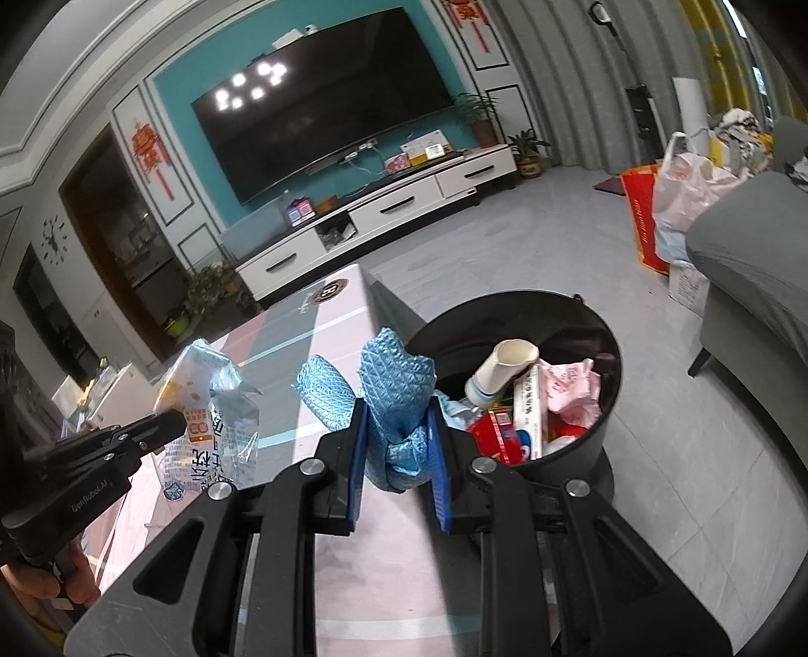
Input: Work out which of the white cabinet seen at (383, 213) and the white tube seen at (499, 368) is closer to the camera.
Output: white tube
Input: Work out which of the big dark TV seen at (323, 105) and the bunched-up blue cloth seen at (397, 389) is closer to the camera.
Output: bunched-up blue cloth
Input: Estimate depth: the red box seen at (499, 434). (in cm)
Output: 26.5
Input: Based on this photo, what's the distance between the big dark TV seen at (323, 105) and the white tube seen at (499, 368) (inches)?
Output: 84.4
